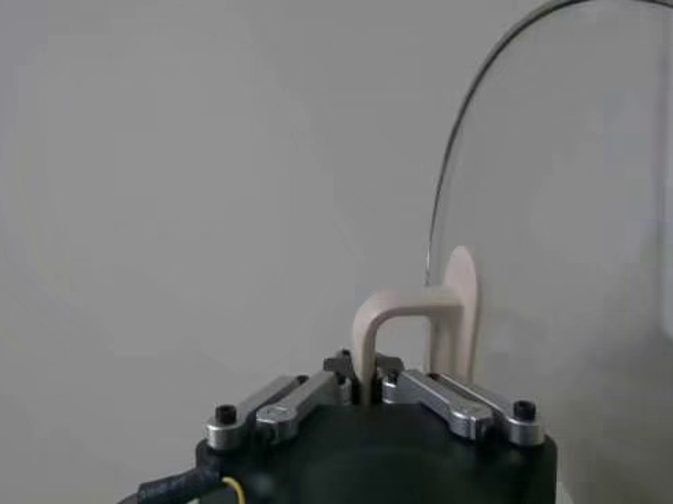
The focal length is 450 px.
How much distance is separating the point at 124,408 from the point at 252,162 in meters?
0.47

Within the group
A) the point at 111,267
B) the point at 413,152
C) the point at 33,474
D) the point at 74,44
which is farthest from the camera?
the point at 33,474

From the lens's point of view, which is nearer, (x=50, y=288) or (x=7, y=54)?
(x=7, y=54)

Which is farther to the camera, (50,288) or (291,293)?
(50,288)

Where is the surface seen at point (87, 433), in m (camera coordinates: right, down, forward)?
(-0.430, 0.313, 0.766)

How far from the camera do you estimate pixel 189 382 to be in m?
0.70

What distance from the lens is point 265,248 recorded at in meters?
0.63

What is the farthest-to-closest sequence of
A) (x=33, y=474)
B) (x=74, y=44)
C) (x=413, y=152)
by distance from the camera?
1. (x=33, y=474)
2. (x=74, y=44)
3. (x=413, y=152)

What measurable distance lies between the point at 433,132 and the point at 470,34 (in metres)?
0.12

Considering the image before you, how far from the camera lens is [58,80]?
0.64 m

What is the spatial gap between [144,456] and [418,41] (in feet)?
2.49

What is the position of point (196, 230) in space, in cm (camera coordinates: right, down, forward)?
(-20.1, -3.0, 64.9)

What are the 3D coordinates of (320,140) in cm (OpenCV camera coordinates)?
(-2.1, -14.4, 58.8)

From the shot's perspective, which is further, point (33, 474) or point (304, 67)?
point (33, 474)

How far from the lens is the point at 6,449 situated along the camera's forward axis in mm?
803

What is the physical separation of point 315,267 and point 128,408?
41.3cm

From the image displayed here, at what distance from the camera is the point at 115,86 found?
0.62 metres

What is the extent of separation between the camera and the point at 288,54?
581 mm

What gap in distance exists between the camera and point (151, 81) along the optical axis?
0.62 m

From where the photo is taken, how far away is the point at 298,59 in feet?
1.90

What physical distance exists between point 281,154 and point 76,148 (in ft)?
1.03

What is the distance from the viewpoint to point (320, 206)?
60.4 cm

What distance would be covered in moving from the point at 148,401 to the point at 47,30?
568mm
